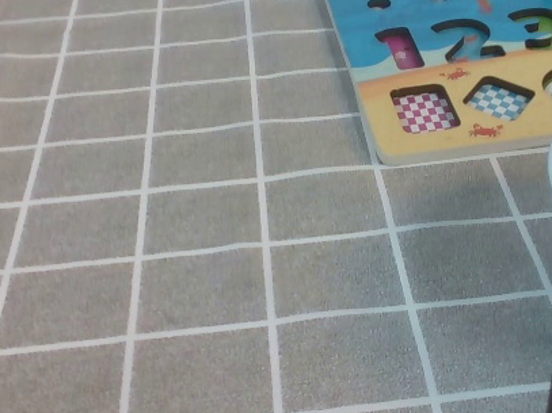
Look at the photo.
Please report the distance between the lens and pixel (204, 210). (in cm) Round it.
Somewhere near 36 centimeters.
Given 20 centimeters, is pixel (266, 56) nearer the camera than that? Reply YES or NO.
NO
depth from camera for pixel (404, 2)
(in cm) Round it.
Looks like 48 centimeters.
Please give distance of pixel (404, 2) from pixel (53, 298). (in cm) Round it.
Just about 27 centimeters.
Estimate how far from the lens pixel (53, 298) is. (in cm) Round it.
Estimated at 33 centimeters.
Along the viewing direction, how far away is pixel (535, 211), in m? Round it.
The depth is 0.34 meters.
